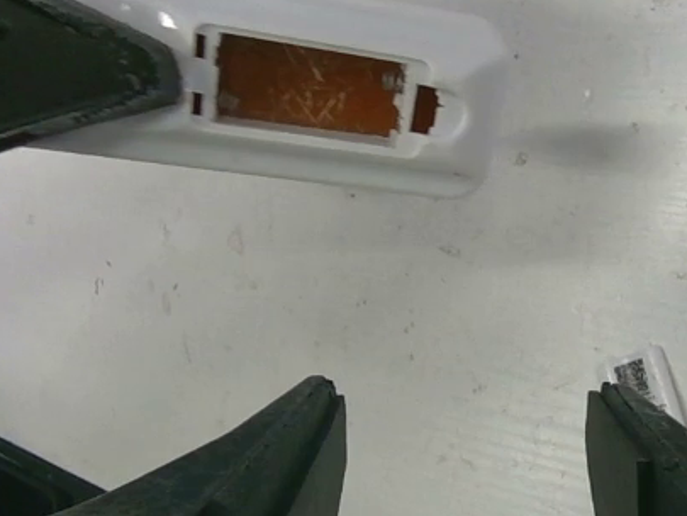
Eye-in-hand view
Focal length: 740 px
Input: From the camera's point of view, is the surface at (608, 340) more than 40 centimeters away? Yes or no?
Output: no
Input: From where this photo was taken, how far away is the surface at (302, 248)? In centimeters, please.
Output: 33.8 centimeters
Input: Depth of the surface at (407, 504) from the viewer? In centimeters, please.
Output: 29.0 centimeters
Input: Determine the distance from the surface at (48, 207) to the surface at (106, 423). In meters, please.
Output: 0.139 meters
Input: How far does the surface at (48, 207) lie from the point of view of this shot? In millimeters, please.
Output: 481 millimeters
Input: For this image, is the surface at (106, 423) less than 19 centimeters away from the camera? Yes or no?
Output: no
